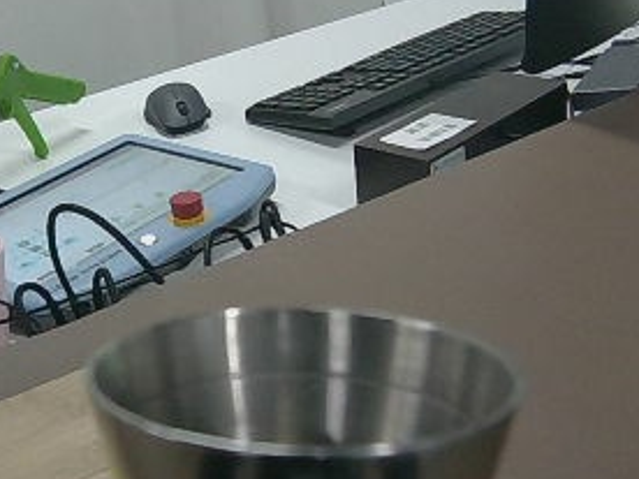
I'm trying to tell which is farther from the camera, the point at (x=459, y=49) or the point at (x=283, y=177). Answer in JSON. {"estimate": "point at (x=459, y=49)"}
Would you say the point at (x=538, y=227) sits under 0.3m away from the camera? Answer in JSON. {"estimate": false}
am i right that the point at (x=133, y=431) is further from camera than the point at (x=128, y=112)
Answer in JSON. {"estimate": false}
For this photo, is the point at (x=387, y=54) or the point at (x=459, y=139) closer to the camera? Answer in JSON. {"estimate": "point at (x=459, y=139)"}
